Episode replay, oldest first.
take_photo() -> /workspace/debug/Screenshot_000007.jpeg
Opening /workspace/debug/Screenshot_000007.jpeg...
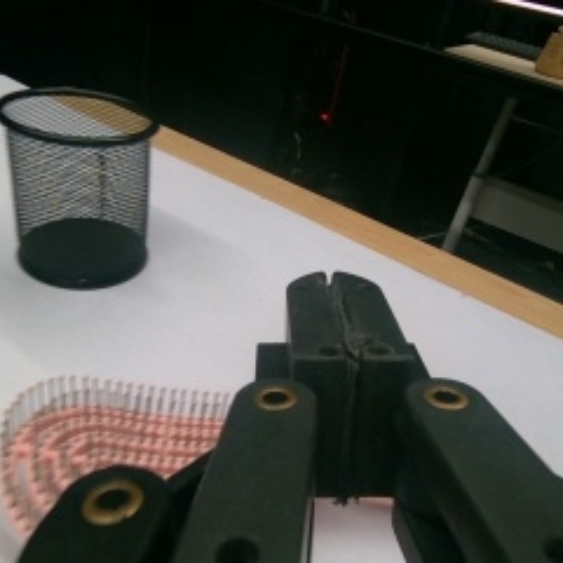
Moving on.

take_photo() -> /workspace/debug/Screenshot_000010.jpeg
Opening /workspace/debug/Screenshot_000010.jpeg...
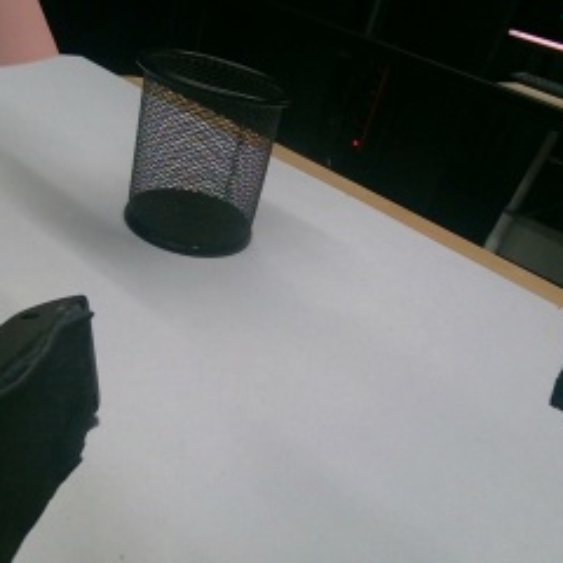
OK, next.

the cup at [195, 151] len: 12.6 cm
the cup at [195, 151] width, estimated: 7.6 cm
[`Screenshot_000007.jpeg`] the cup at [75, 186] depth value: 28.1 cm
